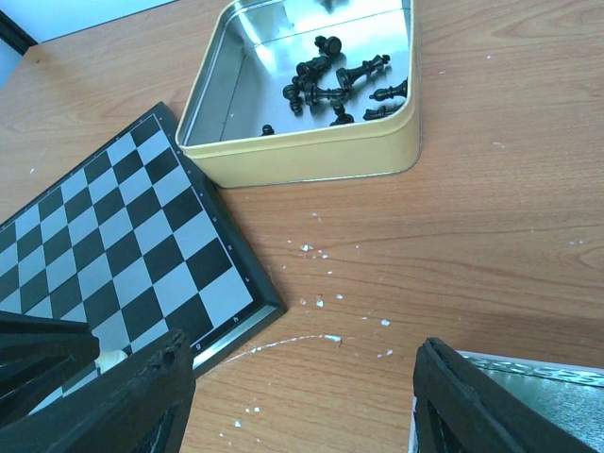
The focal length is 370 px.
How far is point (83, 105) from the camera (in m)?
0.491
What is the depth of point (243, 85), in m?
0.379
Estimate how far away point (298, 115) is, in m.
0.333
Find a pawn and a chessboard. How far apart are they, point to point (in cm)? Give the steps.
Pawn: at (346, 75), depth ~ 30.7 cm
Chessboard: at (130, 249), depth ~ 31.1 cm
Offset across the image ~ 23.3 cm
Depth offset = 31.1 - 30.7 = 0.4 cm
Total distance = sqrt(offset across the image**2 + depth offset**2) = sqrt(23.3**2 + 0.4**2) = 23.3 cm
